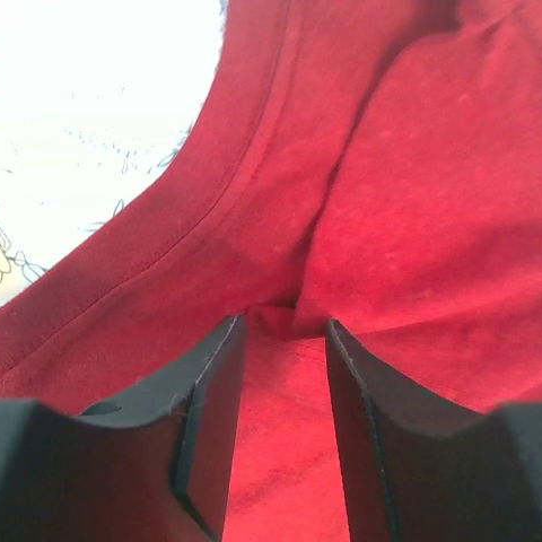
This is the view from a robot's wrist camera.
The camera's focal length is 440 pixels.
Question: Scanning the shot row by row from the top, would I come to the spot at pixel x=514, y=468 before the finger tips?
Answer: no

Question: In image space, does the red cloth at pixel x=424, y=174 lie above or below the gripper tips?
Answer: above

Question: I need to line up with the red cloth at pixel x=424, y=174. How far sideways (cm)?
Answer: 5.1 centimetres to the right

